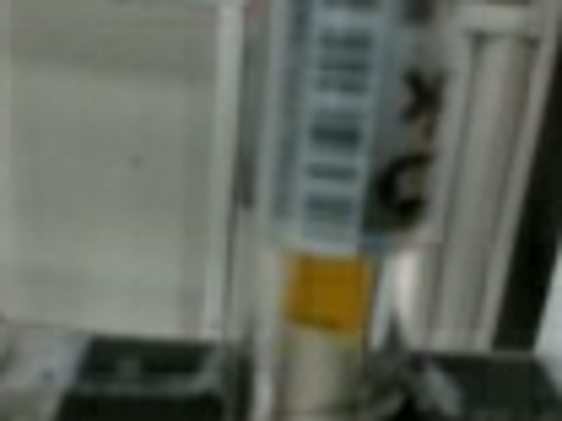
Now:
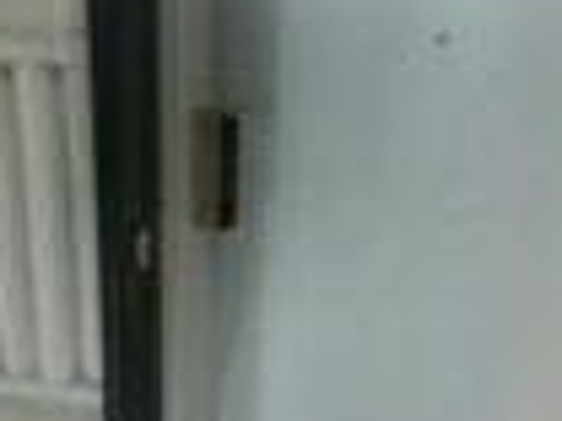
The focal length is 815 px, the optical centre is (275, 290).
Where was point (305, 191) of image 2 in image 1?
out of view
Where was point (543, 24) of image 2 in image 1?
out of view
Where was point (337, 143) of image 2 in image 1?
out of view
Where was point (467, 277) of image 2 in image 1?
out of view
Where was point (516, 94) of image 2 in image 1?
out of view
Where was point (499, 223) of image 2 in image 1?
out of view
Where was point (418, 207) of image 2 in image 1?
out of view
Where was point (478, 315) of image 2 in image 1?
out of view
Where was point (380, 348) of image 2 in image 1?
out of view
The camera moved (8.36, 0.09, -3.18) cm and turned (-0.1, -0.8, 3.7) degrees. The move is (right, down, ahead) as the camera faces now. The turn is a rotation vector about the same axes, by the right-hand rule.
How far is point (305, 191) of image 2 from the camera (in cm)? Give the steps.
In image 1: out of view, so can't triangulate
Estimated depth ≈ 28.0 cm
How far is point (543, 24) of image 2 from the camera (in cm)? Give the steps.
In image 1: out of view, so can't triangulate
Estimated depth ≈ 25.0 cm
